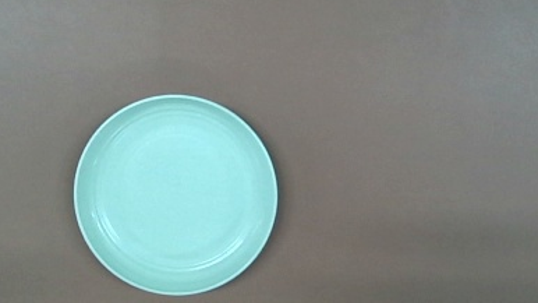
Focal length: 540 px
Give your best guess for how wide the green plate is. Measure in meters.
0.199
depth of the green plate
Measure in meters.
0.549
